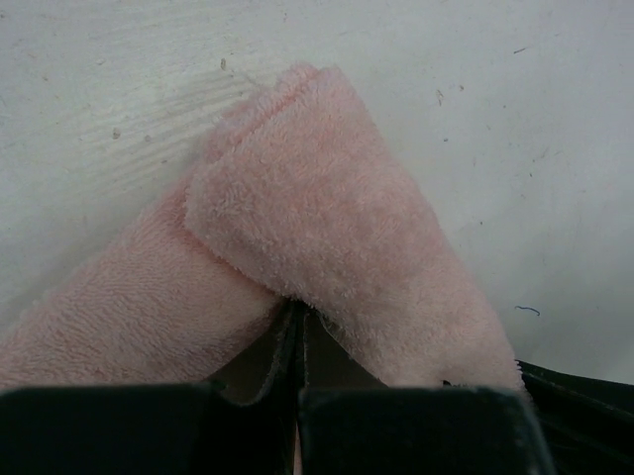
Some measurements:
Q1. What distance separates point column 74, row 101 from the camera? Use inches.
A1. 4.6 in

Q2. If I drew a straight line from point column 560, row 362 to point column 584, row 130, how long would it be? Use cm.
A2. 14.7 cm

